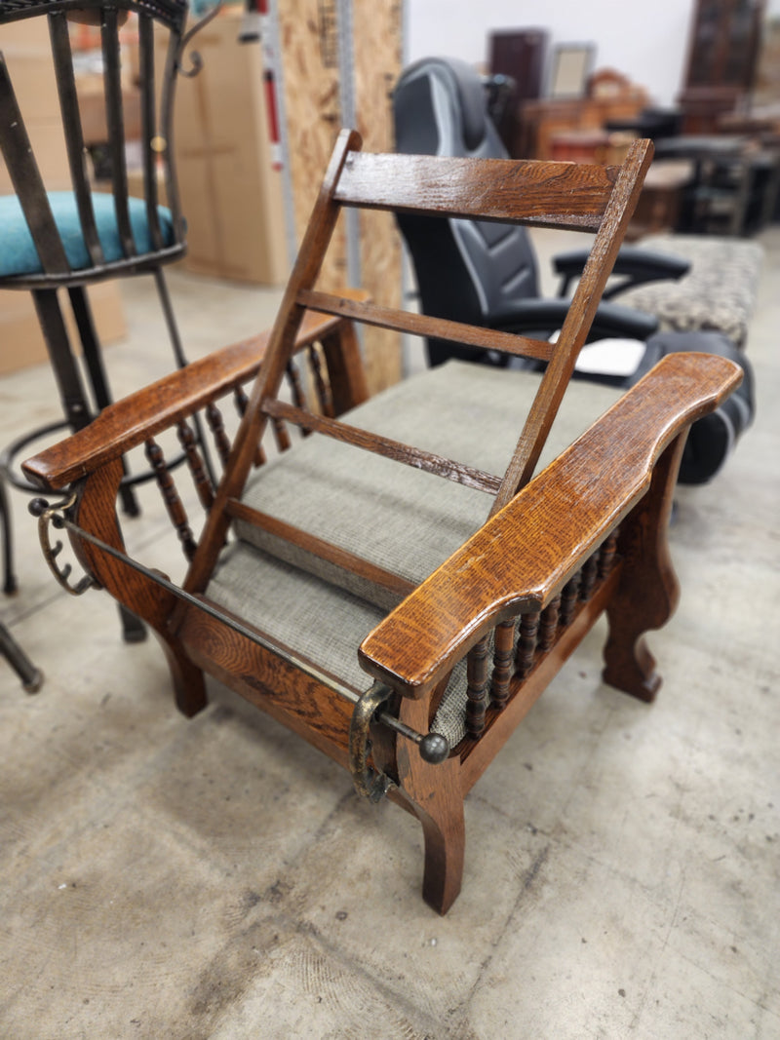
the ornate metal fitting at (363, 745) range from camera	33.2 in
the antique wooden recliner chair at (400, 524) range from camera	45.9 in
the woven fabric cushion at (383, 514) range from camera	46.8 in
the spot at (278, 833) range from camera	49.3 in
